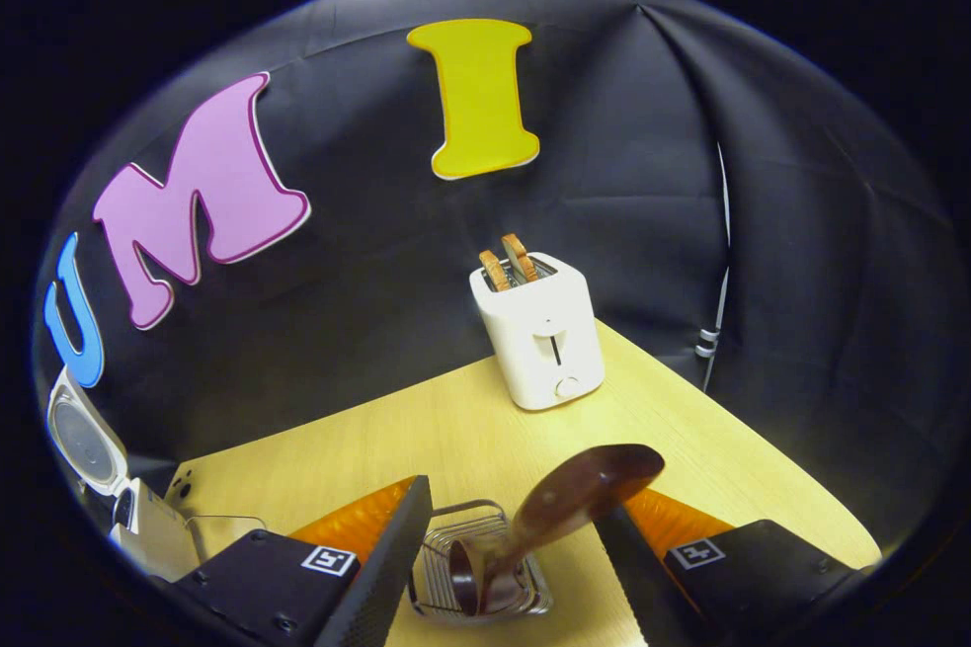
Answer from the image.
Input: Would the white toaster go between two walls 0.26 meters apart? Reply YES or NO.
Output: YES
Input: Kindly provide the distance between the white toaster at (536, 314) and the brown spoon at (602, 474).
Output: roughly 0.243 meters
